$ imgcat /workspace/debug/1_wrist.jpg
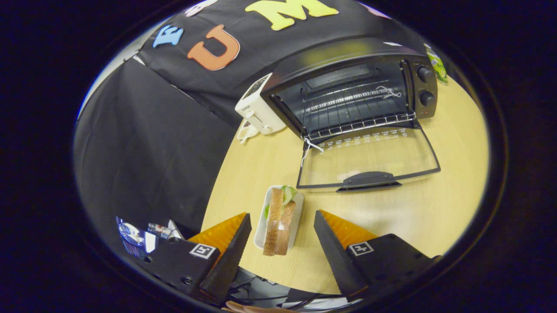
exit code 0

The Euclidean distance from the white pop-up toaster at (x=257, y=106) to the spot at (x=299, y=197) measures 29 centimeters.
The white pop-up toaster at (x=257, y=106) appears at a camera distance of 36 centimeters.
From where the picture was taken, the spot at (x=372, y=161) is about 23 centimeters away.
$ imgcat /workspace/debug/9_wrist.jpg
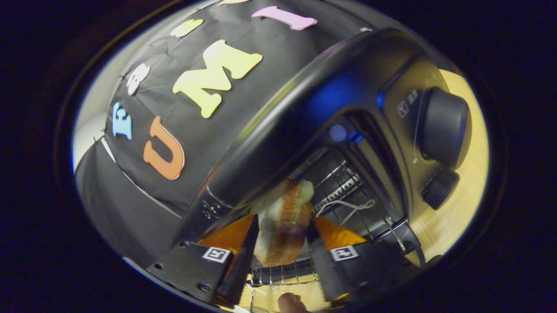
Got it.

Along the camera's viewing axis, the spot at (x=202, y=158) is 54 centimeters out.
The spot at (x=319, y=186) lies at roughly 26 centimeters from the camera.
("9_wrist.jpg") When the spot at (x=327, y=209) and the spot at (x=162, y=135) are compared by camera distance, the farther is the spot at (x=162, y=135).
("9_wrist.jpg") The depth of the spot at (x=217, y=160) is 54 centimeters.
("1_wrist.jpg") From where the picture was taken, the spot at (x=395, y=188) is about 18 centimeters away.
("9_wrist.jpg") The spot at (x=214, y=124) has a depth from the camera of 49 centimeters.
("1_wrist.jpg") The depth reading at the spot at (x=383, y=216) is 17 centimeters.
